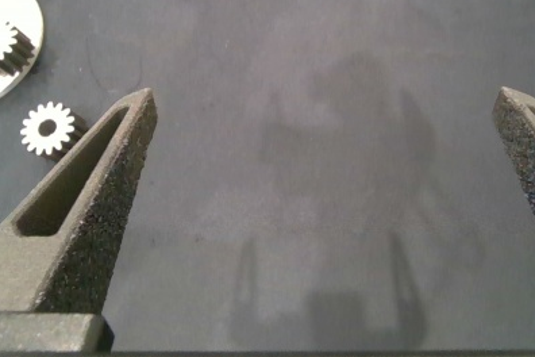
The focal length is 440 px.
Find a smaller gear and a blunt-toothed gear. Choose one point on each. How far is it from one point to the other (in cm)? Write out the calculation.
Smaller gear: pixel (54, 127), depth ≈ 34.2 cm
Blunt-toothed gear: pixel (0, 48), depth ≈ 34.8 cm
Offset in the image plane ≈ 7.9 cm
Depth offset = 34.8 − 34.2 = 0.6 cm
Distance = √(offset in the image plane² + depth offset²) = √(7.9² + 0.6²) = 7.9 cm
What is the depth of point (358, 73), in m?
0.358
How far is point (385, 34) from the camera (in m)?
0.367
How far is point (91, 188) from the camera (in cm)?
8.7
